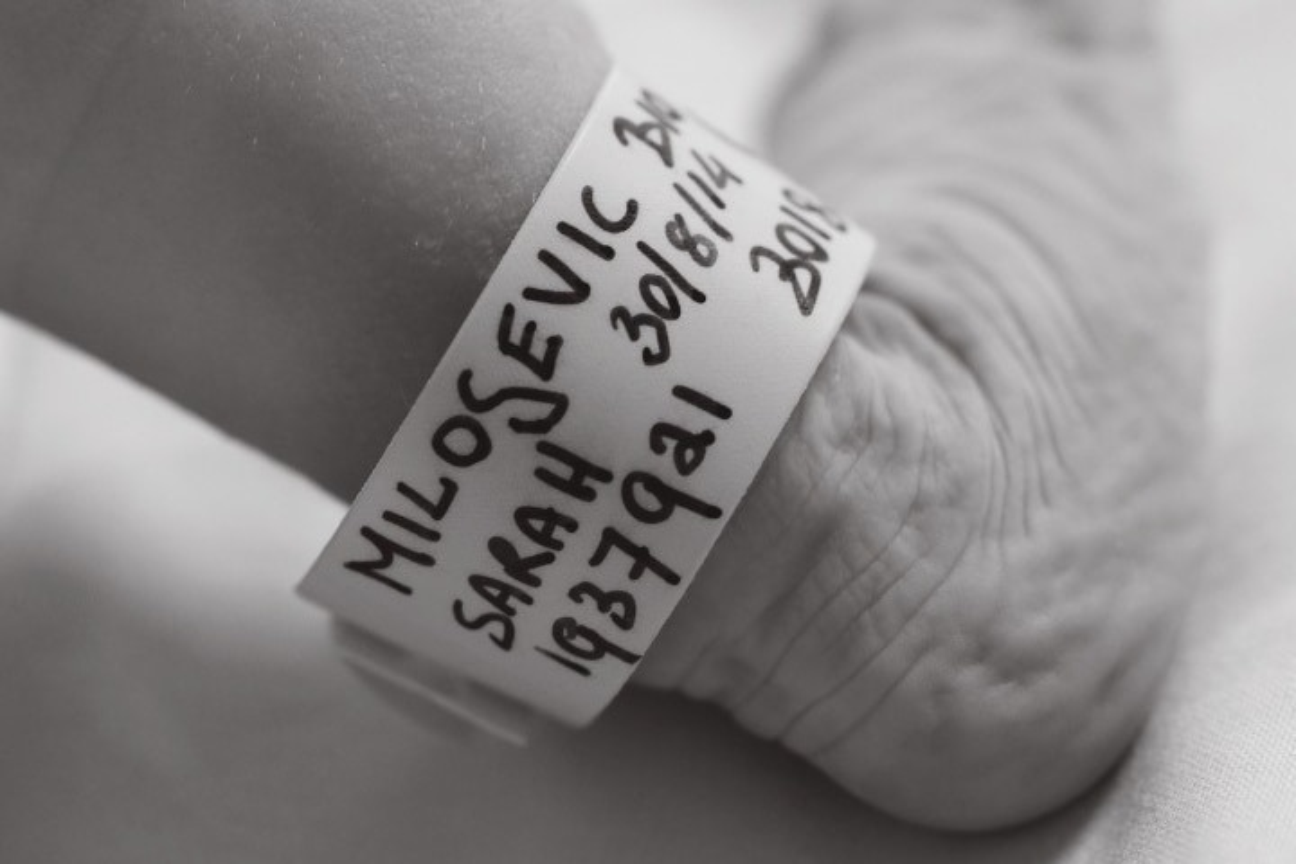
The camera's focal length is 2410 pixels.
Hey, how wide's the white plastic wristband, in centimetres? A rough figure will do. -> ~2cm.
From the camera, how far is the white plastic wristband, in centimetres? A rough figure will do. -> ~15cm.
